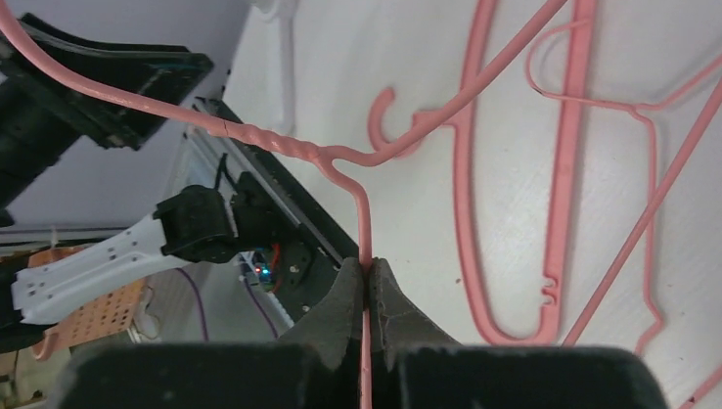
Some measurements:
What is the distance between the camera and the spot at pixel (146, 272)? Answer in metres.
0.509m
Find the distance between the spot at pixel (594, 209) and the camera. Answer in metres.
0.328m
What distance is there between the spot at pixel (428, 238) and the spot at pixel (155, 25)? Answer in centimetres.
53.9cm
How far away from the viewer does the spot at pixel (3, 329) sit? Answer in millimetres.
484mm
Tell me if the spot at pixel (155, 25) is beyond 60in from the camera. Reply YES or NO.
NO
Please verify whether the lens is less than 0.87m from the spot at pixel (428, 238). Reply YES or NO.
YES
